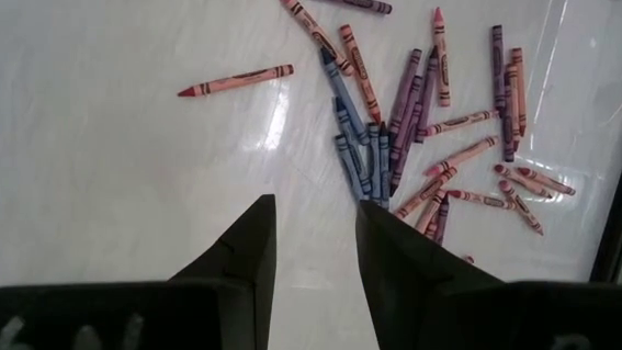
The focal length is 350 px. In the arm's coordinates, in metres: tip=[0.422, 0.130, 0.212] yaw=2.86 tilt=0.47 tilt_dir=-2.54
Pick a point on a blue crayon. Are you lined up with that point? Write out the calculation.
Blue crayon: at (328, 60)
Spot straight below the gripper: (225, 178)
Offset right in the picture ≈ 0.085 m
Offset up in the picture ≈ 0.099 m
Picture right, in the arm's axes = (cos(yaw), sin(yaw)) = (cos(2.86), sin(2.86)) = (-0.961, 0.278)
Picture up, in the arm's axes = (-sin(yaw), cos(yaw)) = (-0.278, -0.961)
Move = offset right × picture right + offset up × picture up = 0.085 × (-0.961, 0.278) + 0.099 × (-0.278, -0.961) = (-0.109, -0.072) m
Target = tip + move = (0.422, 0.130) + (-0.109, -0.072) = (0.313, 0.058) m
Length of the move = √((-0.109)² + (-0.072)²) = 0.131 m
Lined up (within 0.02 m)? 0.131 ≥ 0.02, so no
